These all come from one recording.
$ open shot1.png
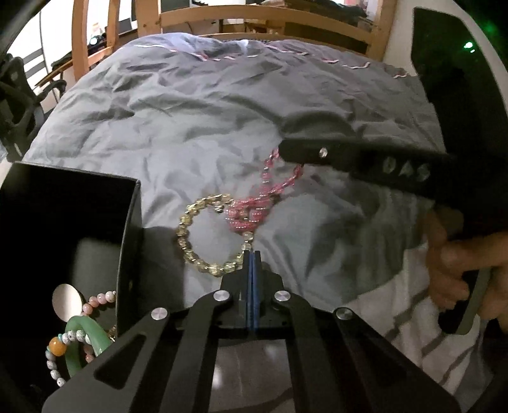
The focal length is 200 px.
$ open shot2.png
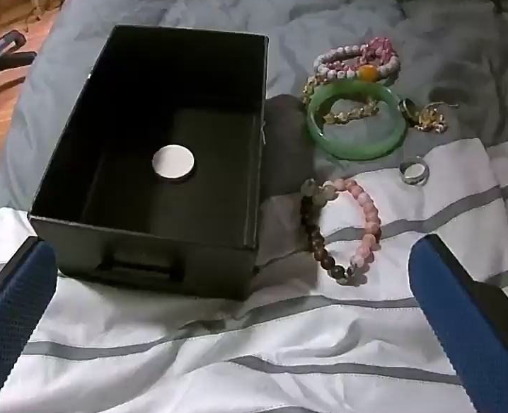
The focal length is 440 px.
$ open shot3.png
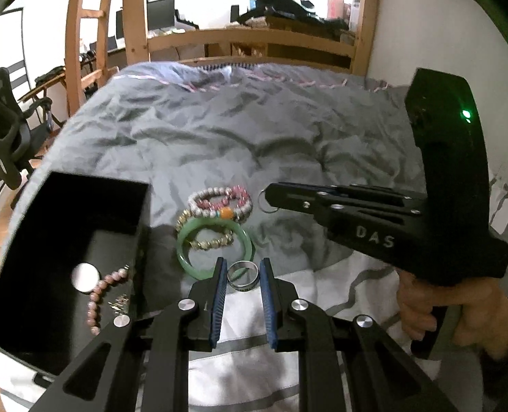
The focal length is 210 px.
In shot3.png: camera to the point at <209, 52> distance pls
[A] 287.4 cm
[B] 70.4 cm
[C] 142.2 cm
C
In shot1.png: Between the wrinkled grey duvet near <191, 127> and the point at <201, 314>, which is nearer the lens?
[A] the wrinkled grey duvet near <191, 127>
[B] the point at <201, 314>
B
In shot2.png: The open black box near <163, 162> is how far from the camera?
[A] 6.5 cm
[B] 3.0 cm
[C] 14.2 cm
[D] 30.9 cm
D
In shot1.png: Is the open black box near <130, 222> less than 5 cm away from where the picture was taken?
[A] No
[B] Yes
A
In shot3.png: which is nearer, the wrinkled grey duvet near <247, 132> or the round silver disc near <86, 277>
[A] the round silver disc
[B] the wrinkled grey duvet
A
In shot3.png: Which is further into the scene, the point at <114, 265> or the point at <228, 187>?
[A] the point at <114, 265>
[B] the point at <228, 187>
B
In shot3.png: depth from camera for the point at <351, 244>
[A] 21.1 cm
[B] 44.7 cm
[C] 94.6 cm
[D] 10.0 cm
D
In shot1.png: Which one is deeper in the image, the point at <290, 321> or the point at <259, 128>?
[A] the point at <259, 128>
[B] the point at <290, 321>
A
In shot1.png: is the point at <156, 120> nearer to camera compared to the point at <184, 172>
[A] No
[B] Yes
A
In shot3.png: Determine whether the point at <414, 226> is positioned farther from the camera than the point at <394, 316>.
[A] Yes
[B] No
B
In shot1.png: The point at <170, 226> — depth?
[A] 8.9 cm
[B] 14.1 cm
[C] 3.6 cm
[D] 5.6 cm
B
